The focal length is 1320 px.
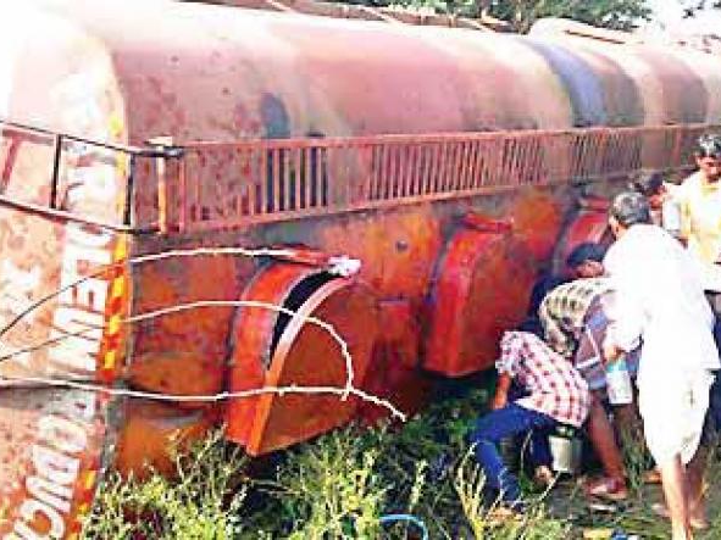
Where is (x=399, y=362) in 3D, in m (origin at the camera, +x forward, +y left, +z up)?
(4.42, -0.13, -0.31)

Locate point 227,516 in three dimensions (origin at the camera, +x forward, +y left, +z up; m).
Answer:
(3.50, 0.35, -0.65)

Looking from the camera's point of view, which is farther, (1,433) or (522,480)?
(522,480)

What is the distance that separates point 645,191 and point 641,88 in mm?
505

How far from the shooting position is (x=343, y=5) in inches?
240

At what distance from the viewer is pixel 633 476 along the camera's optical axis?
5048 millimetres

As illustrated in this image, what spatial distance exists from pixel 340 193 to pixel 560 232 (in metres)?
1.73

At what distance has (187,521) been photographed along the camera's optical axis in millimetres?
3419

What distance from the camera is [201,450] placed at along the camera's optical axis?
3.65m

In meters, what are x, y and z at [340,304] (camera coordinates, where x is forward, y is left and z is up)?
(3.73, 0.05, -0.10)

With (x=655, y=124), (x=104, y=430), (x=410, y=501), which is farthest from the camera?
(x=655, y=124)

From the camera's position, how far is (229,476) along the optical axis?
3.75 meters

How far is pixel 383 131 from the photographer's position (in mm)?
4152

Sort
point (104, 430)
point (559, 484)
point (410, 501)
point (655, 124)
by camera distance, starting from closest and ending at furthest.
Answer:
point (104, 430) → point (410, 501) → point (559, 484) → point (655, 124)

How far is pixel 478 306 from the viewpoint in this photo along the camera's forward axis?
4616mm

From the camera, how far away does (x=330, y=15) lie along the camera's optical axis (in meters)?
5.82

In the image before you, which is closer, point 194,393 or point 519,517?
point 194,393

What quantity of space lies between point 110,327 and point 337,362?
712 millimetres

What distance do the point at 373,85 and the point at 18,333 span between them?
140 cm

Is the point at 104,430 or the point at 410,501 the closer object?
the point at 104,430

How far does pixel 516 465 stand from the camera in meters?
4.96

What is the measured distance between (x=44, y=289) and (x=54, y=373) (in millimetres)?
218

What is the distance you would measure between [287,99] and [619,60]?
9.00 ft
